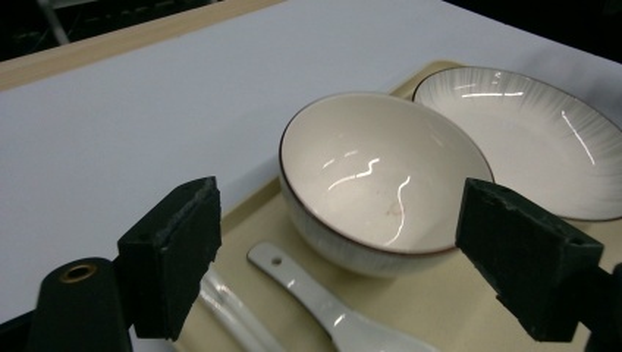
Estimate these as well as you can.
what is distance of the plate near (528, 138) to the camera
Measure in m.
0.304 meters.
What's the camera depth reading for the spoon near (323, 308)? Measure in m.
0.182 meters.
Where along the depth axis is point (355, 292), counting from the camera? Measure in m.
0.191 meters.
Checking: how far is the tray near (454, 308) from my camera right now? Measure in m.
0.189 meters.
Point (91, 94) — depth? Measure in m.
0.281 meters.
